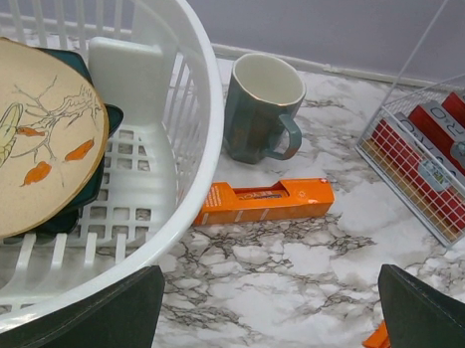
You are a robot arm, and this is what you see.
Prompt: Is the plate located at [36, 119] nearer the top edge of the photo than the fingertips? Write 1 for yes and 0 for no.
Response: 1.

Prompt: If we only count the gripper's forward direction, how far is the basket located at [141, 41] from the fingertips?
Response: 329 millimeters more.

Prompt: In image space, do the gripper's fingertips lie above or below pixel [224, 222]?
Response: The gripper's fingertips appear below pixel [224, 222] in the photo.

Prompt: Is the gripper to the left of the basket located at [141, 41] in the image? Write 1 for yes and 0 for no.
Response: 0

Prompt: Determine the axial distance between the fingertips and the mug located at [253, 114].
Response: Around 276 millimeters to go.

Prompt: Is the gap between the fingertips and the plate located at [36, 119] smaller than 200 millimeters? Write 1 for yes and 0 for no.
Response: 0

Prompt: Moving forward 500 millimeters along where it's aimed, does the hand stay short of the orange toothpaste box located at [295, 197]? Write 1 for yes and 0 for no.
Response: 0

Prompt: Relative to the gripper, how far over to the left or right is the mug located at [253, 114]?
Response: It comes to 28 millimeters to the left.

